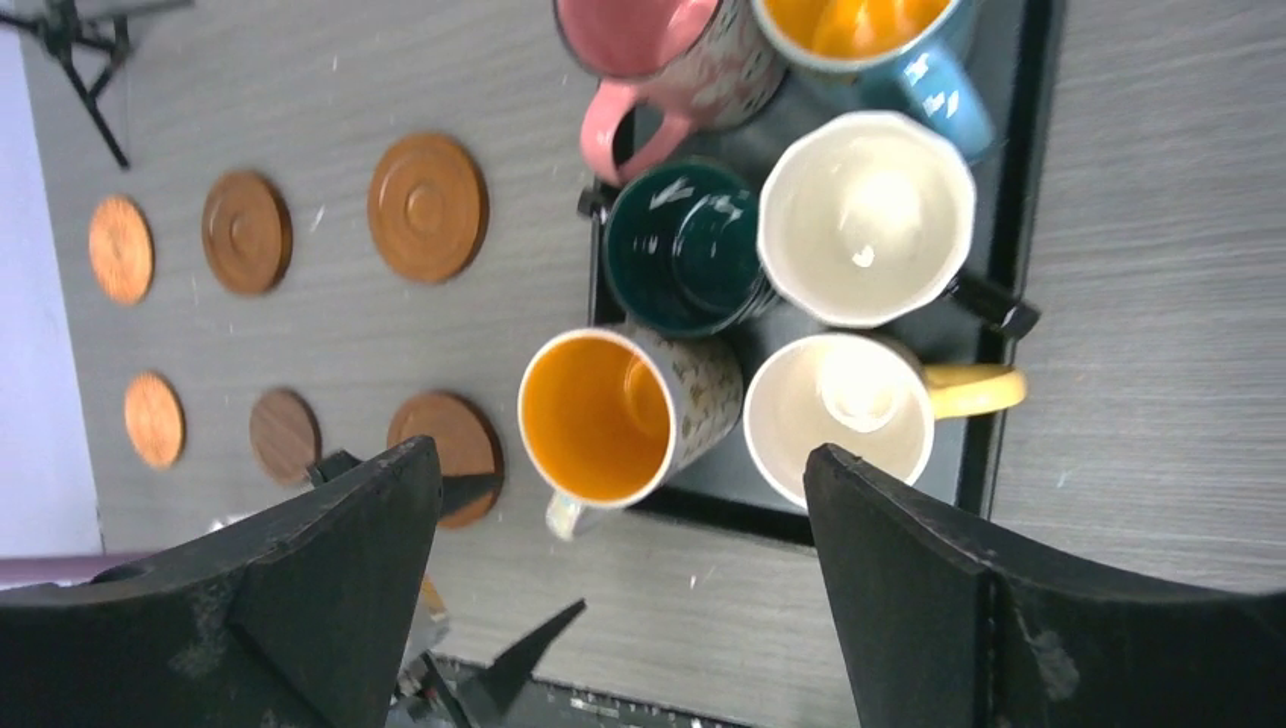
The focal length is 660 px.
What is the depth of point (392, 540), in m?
0.119
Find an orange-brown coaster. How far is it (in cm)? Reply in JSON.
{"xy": [119, 226], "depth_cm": 66.5}
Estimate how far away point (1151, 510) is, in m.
0.327
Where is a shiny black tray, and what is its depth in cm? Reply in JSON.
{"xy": [716, 493], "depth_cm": 42.5}
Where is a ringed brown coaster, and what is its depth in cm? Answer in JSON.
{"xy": [426, 197], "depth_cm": 49.0}
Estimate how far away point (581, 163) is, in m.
0.438
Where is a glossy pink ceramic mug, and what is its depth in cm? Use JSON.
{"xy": [672, 37], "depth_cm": 30.7}
